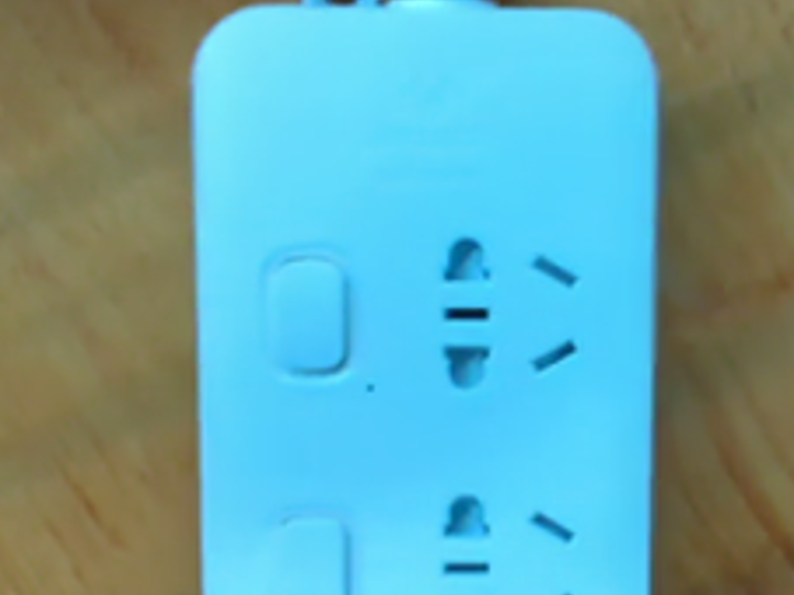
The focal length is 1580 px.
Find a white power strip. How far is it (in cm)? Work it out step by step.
Location: (421, 131)
Edges: (201, 379), (652, 379)
Size in the image = 652 - 201 = 451 px
Real size: about 7.3 cm
Distance = focal length * real size / size in the image = 1580 * 7.3 / 451 = 25.6 cm
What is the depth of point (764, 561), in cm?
29.2
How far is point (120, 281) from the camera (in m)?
0.283
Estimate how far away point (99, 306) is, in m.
0.283
